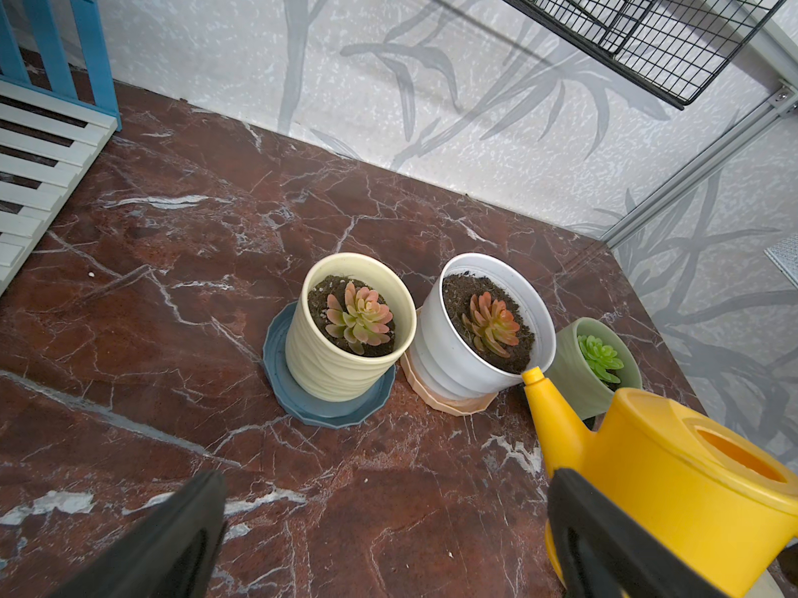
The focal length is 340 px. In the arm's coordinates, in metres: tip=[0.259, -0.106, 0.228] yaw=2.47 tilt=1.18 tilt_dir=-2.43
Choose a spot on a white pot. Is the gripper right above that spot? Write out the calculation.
White pot: pixel (333, 374)
Where the gripper would land: (265, 545)
Offset right in the image ~ 0.023 m
Offset up in the image ~ 0.103 m
Image right, in the arm's axes = (cos(yaw), sin(yaw)) = (cos(2.47), sin(2.47)) = (-0.783, 0.622)
Image up, in the arm's axes = (-sin(yaw), cos(yaw)) = (-0.622, -0.783)
Move = offset right * image right + offset up * image up = 0.023 * (-0.783, 0.622) + 0.103 * (-0.622, -0.783) = (-0.082, -0.066) m
Goal = tip + move = (0.259, -0.106) + (-0.082, -0.066) = (0.177, -0.172) m
Distance to move = sqrt((-0.082)**2 + (-0.066)**2) = 0.105 m
Lined up (within 0.02 m)? 0.105 >= 0.02, so no
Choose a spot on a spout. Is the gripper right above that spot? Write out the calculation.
Spout: pixel (563, 432)
Where the gripper would land: (265, 545)
Offset right in the image ~ 0.180 m
Offset up in the image ~ 0.059 m
Image right, in the arm's axes = (cos(yaw), sin(yaw)) = (cos(2.47), sin(2.47)) = (-0.783, 0.622)
Image up, in the arm's axes = (-sin(yaw), cos(yaw)) = (-0.622, -0.783)
Move = offset right * image right + offset up * image up = 0.180 * (-0.783, 0.622) + 0.059 * (-0.622, -0.783) = (-0.178, 0.066) m
Goal = tip + move = (0.259, -0.106) + (-0.178, 0.066) = (0.081, -0.040) m
Distance to move = sqrt((-0.178)**2 + 0.066**2) = 0.190 m
Lined up (within 0.02 m)? 0.190 >= 0.02, so no
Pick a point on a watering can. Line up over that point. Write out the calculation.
Watering can: pixel (699, 487)
Where the gripper would land: (265, 545)
Offset right in the image ~ 0.185 m
Offset up in the image ~ 0.015 m
Image right, in the arm's axes = (cos(yaw), sin(yaw)) = (cos(2.47), sin(2.47)) = (-0.783, 0.622)
Image up, in the arm's axes = (-sin(yaw), cos(yaw)) = (-0.622, -0.783)
Move = offset right * image right + offset up * image up = 0.185 * (-0.783, 0.622) + 0.015 * (-0.622, -0.783) = (-0.154, 0.103) m
Goal = tip + move = (0.259, -0.106) + (-0.154, 0.103) = (0.105, -0.003) m
Distance to move = sqrt((-0.154)**2 + 0.103**2) = 0.185 m
Lined up already (within 0.02 m)? 0.185 >= 0.02, so no
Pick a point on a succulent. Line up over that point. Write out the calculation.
Succulent: pixel (493, 325)
Where the gripper would land: (265, 545)
Offset right in the image ~ 0.167 m
Offset up in the image ~ 0.164 m
Image right, in the arm's axes = (cos(yaw), sin(yaw)) = (cos(2.47), sin(2.47)) = (-0.783, 0.622)
Image up, in the arm's axes = (-sin(yaw), cos(yaw)) = (-0.622, -0.783)
Move = offset right * image right + offset up * image up = 0.167 * (-0.783, 0.622) + 0.164 * (-0.622, -0.783) = (-0.233, -0.025) m
Goal = tip + move = (0.259, -0.106) + (-0.233, -0.025) = (0.026, -0.131) m
Distance to move = sqrt((-0.233)**2 + (-0.025)**2) = 0.234 m
Lined up already (within 0.02 m)? 0.234 >= 0.02, so no
